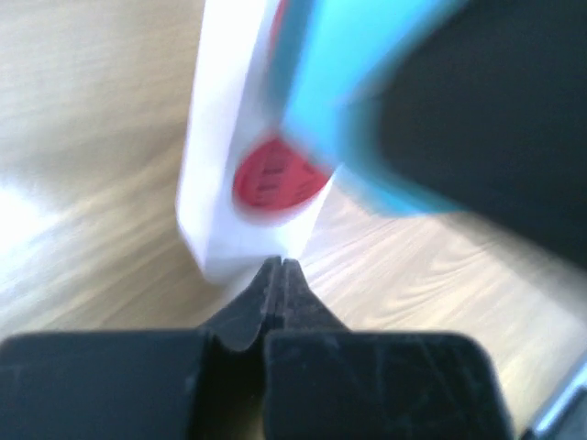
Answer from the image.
the surface at (513, 313)-the surface at (151, 221) closer to camera	the surface at (151, 221)
range to the surface at (544, 354)	290 mm
the surface at (148, 287) z-depth	137 mm
Euclidean distance the surface at (103, 97) to the surface at (544, 354)	350 mm
distance camera to the surface at (103, 97)	123 mm
